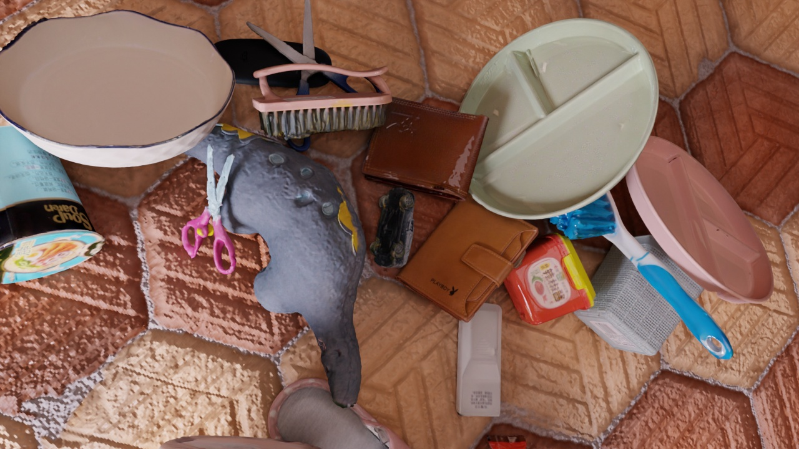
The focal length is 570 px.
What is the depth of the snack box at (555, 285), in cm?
65.0
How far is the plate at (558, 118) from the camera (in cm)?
61.6
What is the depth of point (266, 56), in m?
0.621
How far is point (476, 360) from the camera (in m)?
0.633
